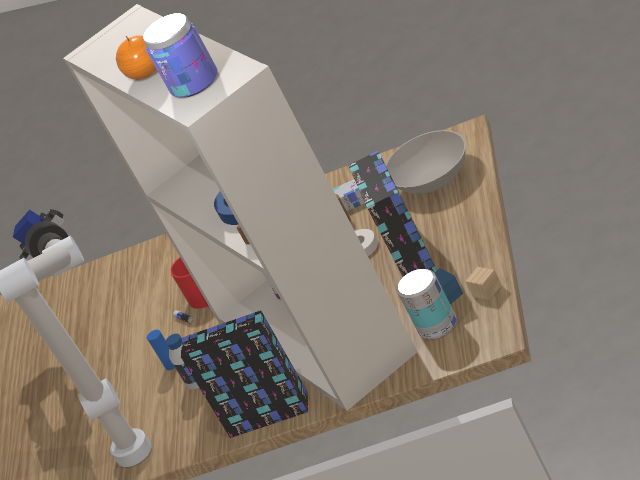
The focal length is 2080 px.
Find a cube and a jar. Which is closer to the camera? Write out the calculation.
Cube: at (483, 283), depth ≈ 370.1 cm
Jar: at (179, 55), depth ≈ 331.6 cm
Depths: 331.6 < 370.1
Closer to the camera: jar
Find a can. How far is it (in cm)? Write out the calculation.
Location: (426, 304)
Opposite edges: (410, 272), (442, 336)
Span in the image = √((442 - 410)² + (336 - 272)²) = 72 px
Actual span ≈ 12.8 cm
Depth = focal length · actual span / span in the image = 2080 · 12.8 / 72 = 369.8 cm
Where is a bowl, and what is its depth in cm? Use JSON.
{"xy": [427, 161], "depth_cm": 412.5}
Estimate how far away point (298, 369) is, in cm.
376.6
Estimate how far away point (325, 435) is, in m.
4.974
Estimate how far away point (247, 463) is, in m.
5.014
